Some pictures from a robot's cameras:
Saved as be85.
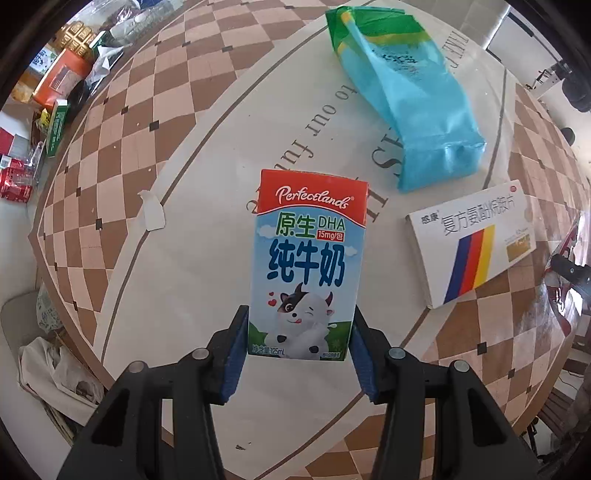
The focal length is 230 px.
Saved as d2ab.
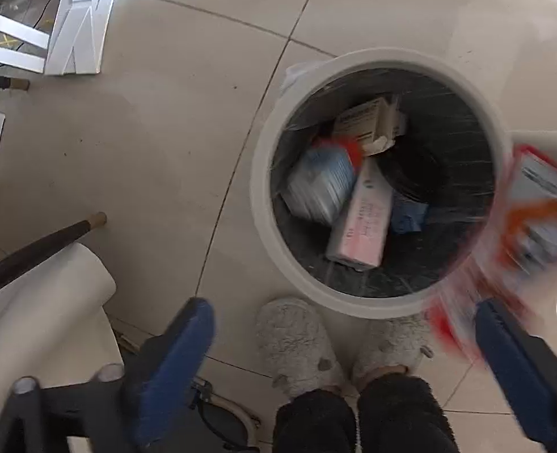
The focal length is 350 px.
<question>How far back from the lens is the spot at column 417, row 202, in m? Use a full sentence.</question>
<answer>The spot at column 417, row 202 appears at a camera distance of 0.380 metres.</answer>
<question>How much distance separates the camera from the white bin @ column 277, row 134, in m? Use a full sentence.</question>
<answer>From the lens, the white bin @ column 277, row 134 is about 0.277 metres away.</answer>
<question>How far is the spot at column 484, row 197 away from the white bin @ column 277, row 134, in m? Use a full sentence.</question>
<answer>The vector from the spot at column 484, row 197 to the white bin @ column 277, row 134 has a length of 0.213 metres.</answer>
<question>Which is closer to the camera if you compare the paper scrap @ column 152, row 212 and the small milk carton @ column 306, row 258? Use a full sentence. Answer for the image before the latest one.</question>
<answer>Between the small milk carton @ column 306, row 258 and the paper scrap @ column 152, row 212, the nearer to the camera turns out to be the small milk carton.</answer>
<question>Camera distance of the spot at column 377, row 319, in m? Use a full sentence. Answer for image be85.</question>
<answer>The spot at column 377, row 319 sits 0.142 metres from the camera.</answer>
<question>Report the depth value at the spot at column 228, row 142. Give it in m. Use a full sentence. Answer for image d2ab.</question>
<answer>The depth of the spot at column 228, row 142 is 0.536 metres.</answer>
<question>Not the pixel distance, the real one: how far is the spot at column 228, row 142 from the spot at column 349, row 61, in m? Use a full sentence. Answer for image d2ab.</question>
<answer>The direct distance between the spot at column 228, row 142 and the spot at column 349, row 61 works out to 0.308 metres.</answer>
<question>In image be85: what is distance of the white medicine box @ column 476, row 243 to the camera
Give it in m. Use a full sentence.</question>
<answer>The range from the camera to the white medicine box @ column 476, row 243 is 0.127 metres.</answer>
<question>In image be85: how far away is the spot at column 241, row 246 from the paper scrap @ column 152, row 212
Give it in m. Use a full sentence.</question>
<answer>The straight-line distance between the paper scrap @ column 152, row 212 and the spot at column 241, row 246 is 0.087 metres.</answer>
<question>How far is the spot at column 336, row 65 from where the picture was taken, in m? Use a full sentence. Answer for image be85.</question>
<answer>The distance between the lens and the spot at column 336, row 65 is 0.150 metres.</answer>
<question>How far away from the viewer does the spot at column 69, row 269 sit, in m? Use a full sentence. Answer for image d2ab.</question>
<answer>The camera is separated from the spot at column 69, row 269 by 0.437 metres.</answer>
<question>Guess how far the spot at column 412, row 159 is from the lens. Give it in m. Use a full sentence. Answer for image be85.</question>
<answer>Measured from the camera, the spot at column 412, row 159 is 0.121 metres away.</answer>
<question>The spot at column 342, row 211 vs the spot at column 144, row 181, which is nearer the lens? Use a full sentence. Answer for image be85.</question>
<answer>Between the spot at column 342, row 211 and the spot at column 144, row 181, the lens is nearest to the spot at column 342, row 211.</answer>
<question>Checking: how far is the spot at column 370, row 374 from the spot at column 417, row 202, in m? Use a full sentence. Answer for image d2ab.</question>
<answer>As the crow flies, the spot at column 370, row 374 to the spot at column 417, row 202 is 0.319 metres.</answer>
